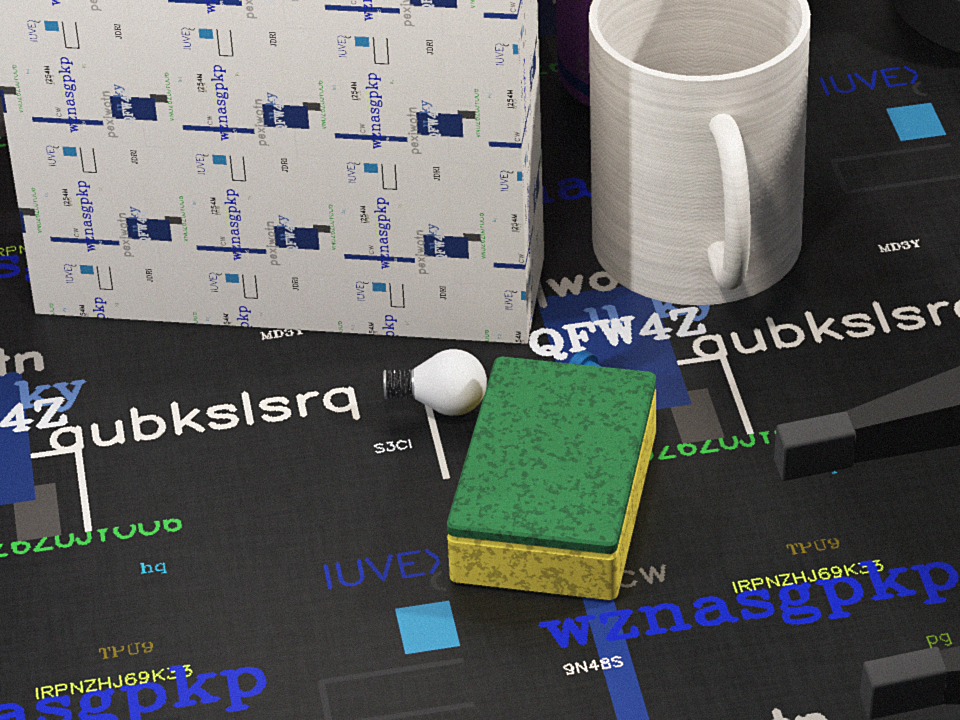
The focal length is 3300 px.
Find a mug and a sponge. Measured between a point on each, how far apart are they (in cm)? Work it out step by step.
Mug: pixel (698, 144), depth ≈ 129.2 cm
Sponge: pixel (553, 478), depth ≈ 122.5 cm
Difference across the image ≈ 14.1 cm
Depth difference = 129.2 - 122.5 = 6.7 cm
Distance = √(difference across the image² + depth difference²) = √(14.1² + 6.7²) = 15.6 cm
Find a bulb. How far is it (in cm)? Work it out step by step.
Pixel: (442, 383)
Edges: (384, 386), (485, 380)
Size in the image = √((485 - 384)² + (386 - 380)²) = 101 px
Real size ≈ 4.0 cm
Distance from the camera = focal length × real size / size in the image = 3300 × 4.0 / 101 = 130.7 cm
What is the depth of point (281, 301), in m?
1.333
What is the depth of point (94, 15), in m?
1.251
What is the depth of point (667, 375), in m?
1.314
